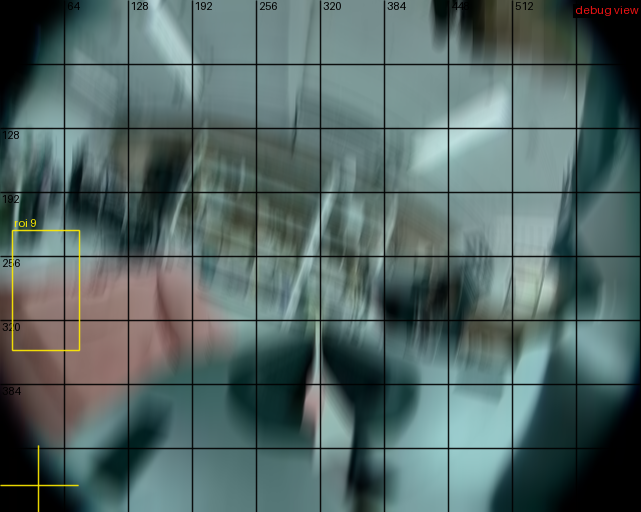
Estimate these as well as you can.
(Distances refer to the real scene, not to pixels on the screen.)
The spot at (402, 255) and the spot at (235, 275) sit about 3.49 meters from each other.
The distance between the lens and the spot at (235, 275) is 2.57 meters.
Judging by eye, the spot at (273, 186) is 2.82 meters from the camera.
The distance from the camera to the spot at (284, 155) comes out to 2.82 meters.
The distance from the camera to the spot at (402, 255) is 3.19 meters.
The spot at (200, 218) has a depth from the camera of 2.42 meters.
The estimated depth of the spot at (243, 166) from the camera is 2.45 meters.
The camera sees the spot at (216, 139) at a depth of 2.58 meters.
